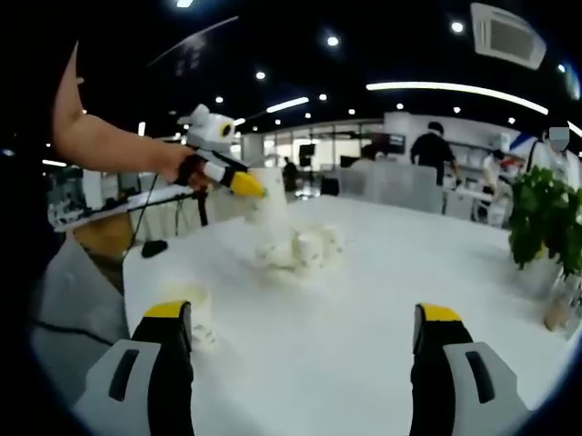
From where the camera sits, does the surface at (318, 300) lie nearer than the surface at (374, 176)?
yes
From where the camera sits, does the surface at (316, 298) lie nearer than the surface at (223, 336)?
no
From where the camera sits, does the surface at (406, 83) lie nearer than the surface at (218, 99)?
yes
What's the 3D distance the surface at (396, 252) to the surface at (223, 336)?
45.6 cm
How far back from the lens is the surface at (396, 252)?
47.5 cm
